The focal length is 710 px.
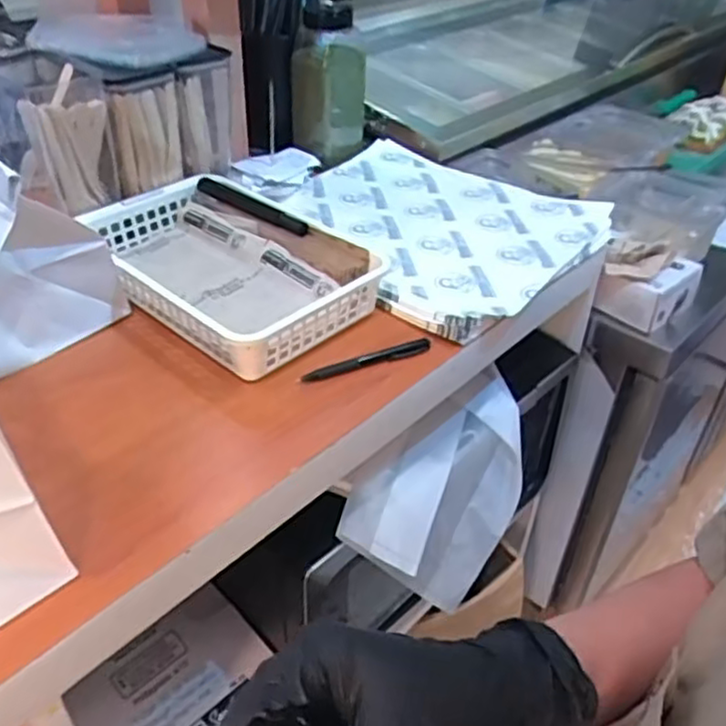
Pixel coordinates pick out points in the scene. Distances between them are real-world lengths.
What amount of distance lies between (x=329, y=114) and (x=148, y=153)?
31.4 cm

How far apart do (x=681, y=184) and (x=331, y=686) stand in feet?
3.224

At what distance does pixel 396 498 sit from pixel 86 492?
0.311 metres

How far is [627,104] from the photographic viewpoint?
1307 millimetres

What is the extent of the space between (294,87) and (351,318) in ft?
1.477

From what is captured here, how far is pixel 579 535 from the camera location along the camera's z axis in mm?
1221

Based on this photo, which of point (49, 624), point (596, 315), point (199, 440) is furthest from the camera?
point (596, 315)

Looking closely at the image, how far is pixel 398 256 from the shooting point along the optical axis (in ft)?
2.601

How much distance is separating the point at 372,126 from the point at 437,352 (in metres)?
0.525

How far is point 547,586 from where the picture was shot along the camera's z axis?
4.230 ft

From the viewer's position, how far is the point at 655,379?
94.0 cm

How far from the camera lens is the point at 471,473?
0.792 m

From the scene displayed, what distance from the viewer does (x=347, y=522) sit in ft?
2.250

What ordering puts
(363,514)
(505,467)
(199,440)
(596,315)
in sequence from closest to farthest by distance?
(199,440)
(363,514)
(505,467)
(596,315)

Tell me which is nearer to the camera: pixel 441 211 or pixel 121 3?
pixel 441 211

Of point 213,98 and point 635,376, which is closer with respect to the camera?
point 213,98

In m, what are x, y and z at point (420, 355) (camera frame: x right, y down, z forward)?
(0.054, -0.007, 0.679)

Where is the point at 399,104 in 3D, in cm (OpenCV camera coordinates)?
(6.6, -46.1, 127.3)

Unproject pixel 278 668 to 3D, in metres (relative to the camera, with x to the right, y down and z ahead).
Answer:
(-0.029, 0.104, 0.242)

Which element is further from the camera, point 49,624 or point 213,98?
point 213,98

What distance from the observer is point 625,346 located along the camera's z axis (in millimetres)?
1019

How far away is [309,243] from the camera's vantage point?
74.8cm

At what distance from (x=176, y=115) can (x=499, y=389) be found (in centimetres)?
49.2
